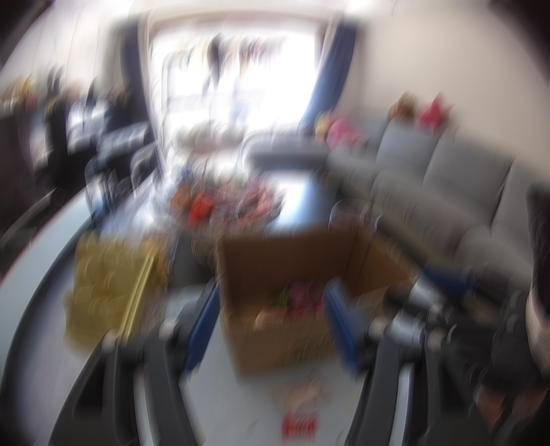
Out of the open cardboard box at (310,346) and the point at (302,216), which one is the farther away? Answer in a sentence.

Measured from the camera, the farther of the open cardboard box at (310,346) and the point at (302,216) is the point at (302,216).

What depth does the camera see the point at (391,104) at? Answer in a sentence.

From where the picture was taken, the point at (391,104) is about 178.5 cm away.

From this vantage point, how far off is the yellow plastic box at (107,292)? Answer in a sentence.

The scene depth at the yellow plastic box at (107,292) is 20.0 cm.

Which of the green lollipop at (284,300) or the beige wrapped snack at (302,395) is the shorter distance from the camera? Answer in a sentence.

Between the green lollipop at (284,300) and the beige wrapped snack at (302,395), the lens is nearest to the beige wrapped snack.

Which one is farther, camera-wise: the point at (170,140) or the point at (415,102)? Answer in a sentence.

Out of the point at (170,140) and the point at (415,102), the one further from the camera is the point at (170,140).

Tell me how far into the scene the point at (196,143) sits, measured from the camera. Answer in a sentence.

The distance between the lens and the point at (196,143) is 43.5 cm.

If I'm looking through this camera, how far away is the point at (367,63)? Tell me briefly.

The depth of the point at (367,63) is 188.9 cm.

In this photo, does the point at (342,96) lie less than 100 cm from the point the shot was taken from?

No.

